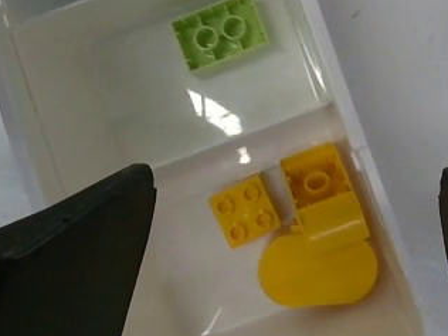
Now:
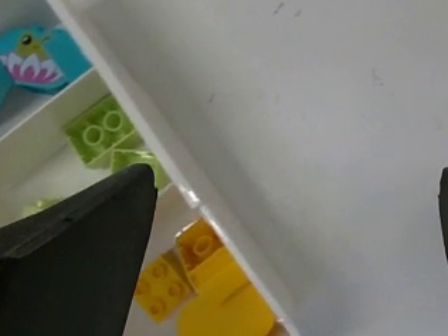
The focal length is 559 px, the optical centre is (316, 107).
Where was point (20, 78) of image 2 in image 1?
out of view
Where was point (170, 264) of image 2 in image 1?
[265, 189]
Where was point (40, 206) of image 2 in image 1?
[124, 74]
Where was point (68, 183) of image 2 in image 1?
[163, 58]
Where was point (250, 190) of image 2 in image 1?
[369, 133]
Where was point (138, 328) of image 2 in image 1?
[200, 243]
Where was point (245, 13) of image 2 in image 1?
out of view
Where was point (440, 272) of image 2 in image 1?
out of view
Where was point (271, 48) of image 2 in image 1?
out of view
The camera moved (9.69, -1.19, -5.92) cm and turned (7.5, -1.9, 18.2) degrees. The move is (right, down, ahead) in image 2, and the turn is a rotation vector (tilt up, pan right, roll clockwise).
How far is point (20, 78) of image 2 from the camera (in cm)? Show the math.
Match in image 1: out of view, so can't triangulate
Depth by eye: about 36.8 cm
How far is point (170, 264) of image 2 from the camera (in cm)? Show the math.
Match in image 1: (265, 189)
Lens distortion: small
Without the rotation = (265, 189) rotated by (-7.5, 1.9, -18.2) degrees = (323, 274)
Disparity in x = 323 - 170 = 153 px
Pixels from centre = 323 - 316 = 7 px
Depth = (focal length * move right - pixels from centre * move ahead) / disparity = (559 * 9.69 - 7 * (-5.92)) / 153 = (5416.71 - (-41.44)) / 153 = 5458.15 / 153 = 35.7 cm
